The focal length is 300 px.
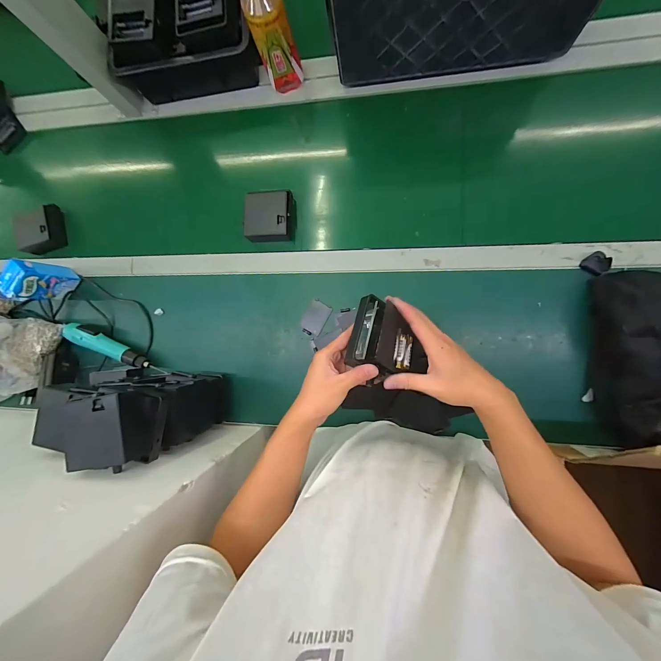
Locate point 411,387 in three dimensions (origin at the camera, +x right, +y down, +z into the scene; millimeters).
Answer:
(95, 67, 350)

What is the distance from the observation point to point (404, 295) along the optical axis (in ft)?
1.961

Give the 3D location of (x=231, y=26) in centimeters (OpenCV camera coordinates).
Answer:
(-17.2, -52.7, 51.5)

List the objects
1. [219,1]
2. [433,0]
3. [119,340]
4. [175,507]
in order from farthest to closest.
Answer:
[119,340], [219,1], [433,0], [175,507]

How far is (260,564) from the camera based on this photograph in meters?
0.244

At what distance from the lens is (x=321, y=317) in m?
0.569

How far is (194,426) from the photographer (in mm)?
496

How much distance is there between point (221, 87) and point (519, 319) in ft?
2.410

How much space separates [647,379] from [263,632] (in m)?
0.564

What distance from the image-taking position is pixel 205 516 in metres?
0.406

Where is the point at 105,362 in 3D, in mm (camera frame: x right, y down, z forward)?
(-481, 69, 634)

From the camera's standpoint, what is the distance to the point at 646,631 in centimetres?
20.0

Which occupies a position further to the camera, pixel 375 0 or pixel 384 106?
pixel 384 106

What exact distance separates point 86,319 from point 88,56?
1.593ft

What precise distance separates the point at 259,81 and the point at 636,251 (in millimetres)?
770

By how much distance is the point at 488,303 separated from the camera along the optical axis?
52.7 centimetres

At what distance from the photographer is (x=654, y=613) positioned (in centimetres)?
21.5

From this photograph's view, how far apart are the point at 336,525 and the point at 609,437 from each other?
478 mm

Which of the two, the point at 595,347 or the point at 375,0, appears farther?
the point at 595,347

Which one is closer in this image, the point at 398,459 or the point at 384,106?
the point at 398,459

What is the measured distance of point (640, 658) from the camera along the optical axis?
0.181 m

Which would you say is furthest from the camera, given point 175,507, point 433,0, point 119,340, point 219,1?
point 119,340

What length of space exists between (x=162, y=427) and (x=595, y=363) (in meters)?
0.672
